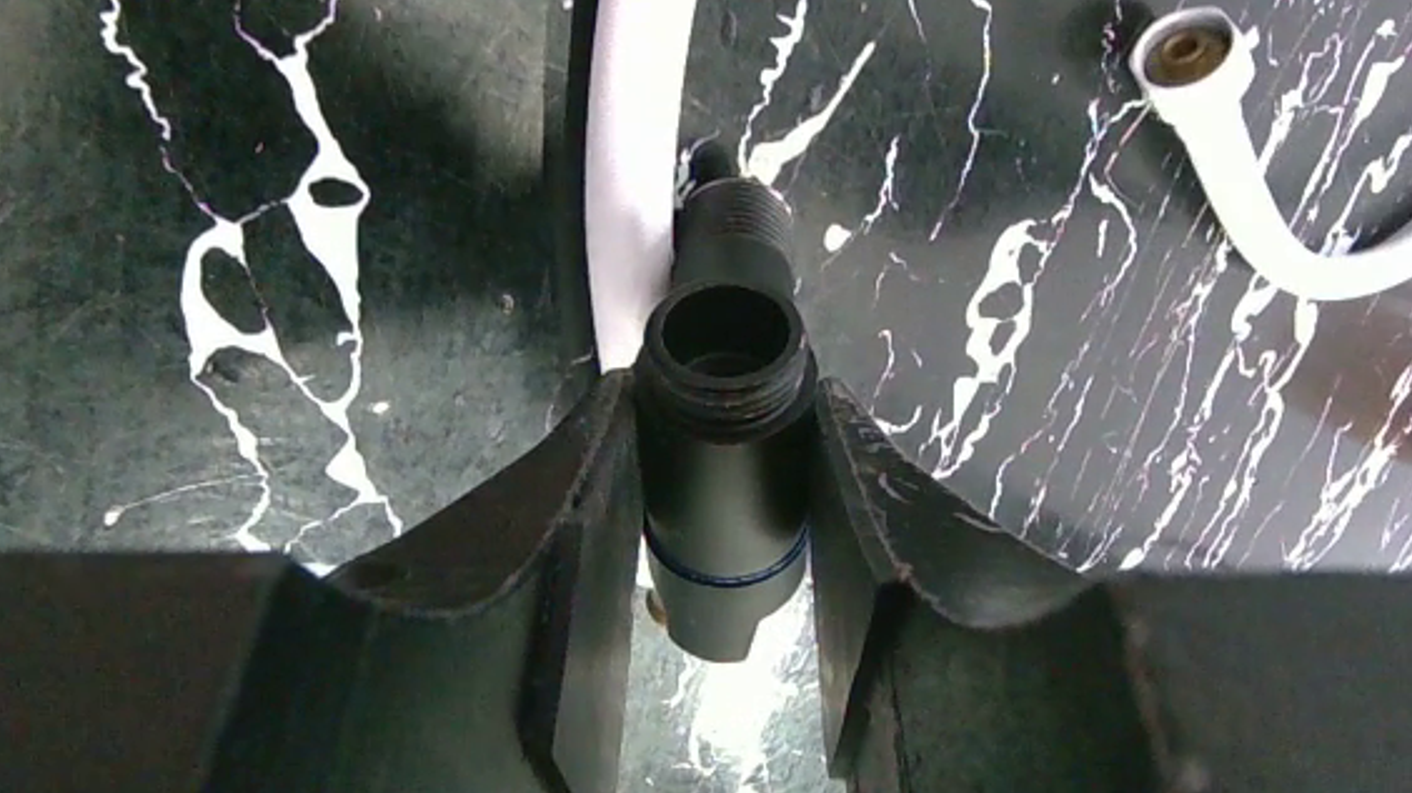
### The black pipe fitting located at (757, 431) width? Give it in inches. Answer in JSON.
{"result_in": 0.9}

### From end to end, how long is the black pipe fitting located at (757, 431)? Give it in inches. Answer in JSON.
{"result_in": 3.0}

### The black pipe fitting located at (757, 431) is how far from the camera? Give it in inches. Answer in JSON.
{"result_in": 4.8}

